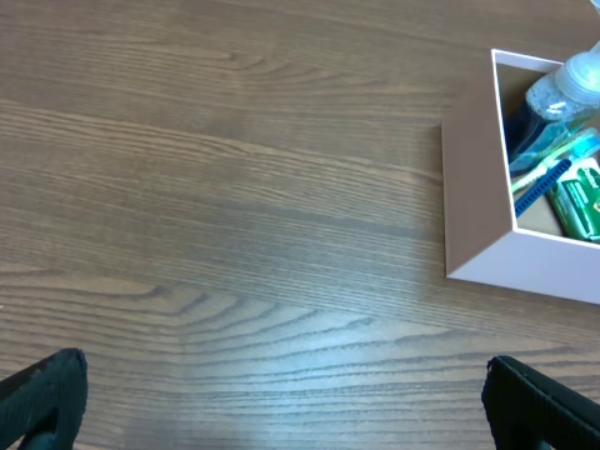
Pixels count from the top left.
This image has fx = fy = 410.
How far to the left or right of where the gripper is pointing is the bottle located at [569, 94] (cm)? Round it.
Looks like 23cm to the right.
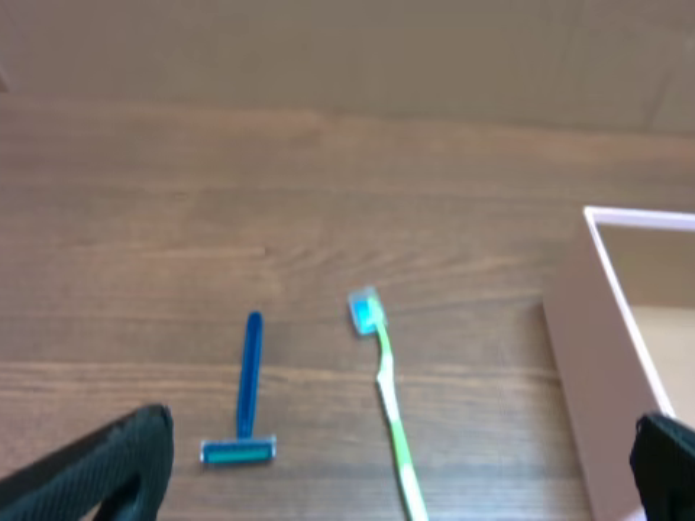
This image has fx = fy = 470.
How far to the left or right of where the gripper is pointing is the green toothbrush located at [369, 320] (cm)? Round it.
Looks like 3cm to the left.
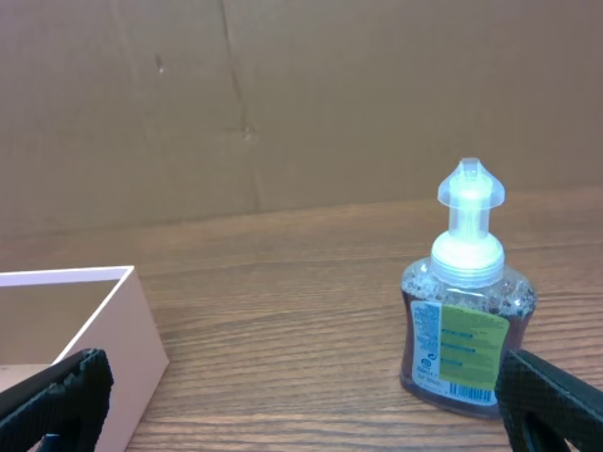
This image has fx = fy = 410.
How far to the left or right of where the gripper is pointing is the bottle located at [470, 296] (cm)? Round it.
Looks like 10cm to the right.
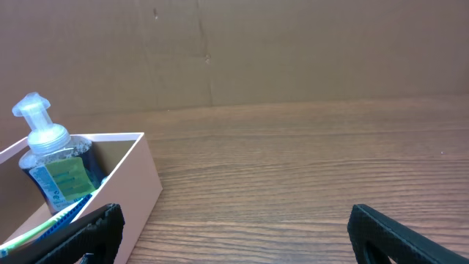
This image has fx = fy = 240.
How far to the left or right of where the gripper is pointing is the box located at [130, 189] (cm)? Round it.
Looks like 12cm to the left.
